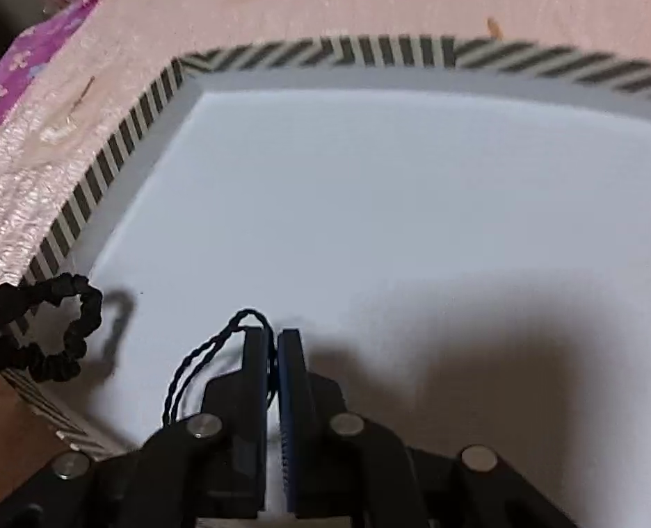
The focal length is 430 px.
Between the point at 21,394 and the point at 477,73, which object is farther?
the point at 477,73

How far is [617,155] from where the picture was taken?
162 millimetres

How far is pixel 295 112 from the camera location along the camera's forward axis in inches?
9.24

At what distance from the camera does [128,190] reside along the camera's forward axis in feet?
0.780

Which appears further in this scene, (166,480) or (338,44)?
(338,44)

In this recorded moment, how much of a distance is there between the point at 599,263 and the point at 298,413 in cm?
13.2

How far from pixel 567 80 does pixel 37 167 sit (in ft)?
1.339

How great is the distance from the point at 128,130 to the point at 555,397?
26.0cm

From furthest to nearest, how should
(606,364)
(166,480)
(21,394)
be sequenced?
(21,394)
(606,364)
(166,480)

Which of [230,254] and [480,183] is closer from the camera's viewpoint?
[480,183]

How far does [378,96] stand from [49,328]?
0.725 feet

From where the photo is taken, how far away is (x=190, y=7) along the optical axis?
385 millimetres

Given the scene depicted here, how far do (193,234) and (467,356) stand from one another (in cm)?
14.5

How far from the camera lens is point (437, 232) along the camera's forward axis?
0.174 metres

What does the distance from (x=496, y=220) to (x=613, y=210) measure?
0.183 feet

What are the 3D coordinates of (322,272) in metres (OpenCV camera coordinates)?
(-0.001, 0.004, 0.181)

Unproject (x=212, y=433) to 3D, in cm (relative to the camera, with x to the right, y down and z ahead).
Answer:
(-2.1, 3.4, 7.7)

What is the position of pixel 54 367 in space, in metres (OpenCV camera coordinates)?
(-0.125, 0.052, 0.167)

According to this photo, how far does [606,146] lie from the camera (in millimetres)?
166

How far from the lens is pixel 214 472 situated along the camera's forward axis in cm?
7.3

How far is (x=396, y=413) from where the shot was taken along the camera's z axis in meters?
0.145

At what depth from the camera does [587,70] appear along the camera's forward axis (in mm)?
159

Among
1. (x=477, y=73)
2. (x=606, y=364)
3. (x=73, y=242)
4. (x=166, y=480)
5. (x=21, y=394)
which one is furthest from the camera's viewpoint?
(x=73, y=242)
